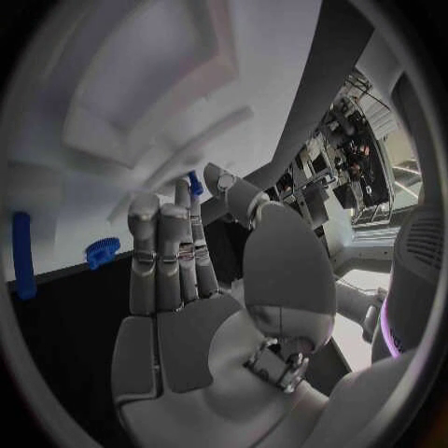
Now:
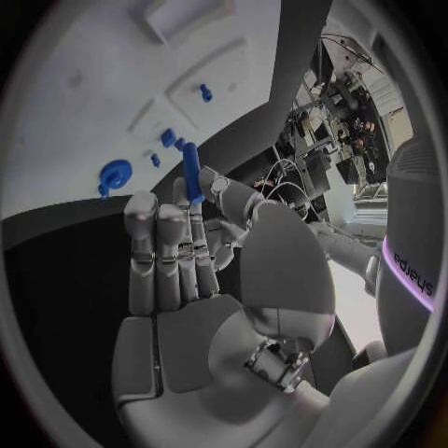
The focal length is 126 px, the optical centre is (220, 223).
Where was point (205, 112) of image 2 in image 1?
hidden
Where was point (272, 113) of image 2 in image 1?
[274, 167]
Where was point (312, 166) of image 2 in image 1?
[310, 198]
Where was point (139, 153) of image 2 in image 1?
[127, 230]
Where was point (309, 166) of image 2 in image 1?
[307, 198]
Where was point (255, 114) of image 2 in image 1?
[256, 173]
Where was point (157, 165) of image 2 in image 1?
hidden
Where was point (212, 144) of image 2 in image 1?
[208, 203]
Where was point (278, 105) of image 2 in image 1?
[281, 160]
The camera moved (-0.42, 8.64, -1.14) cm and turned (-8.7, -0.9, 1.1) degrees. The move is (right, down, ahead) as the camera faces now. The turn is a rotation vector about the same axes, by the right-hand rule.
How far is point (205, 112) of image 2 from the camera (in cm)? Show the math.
Same point in image 1: hidden, so can't triangulate
Depth by eye ≈ 18.7 cm
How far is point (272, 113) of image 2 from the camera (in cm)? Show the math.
Same point in image 1: (274, 167)
Lens distortion: too large to triangulate
Depth by eye ≈ 28.5 cm
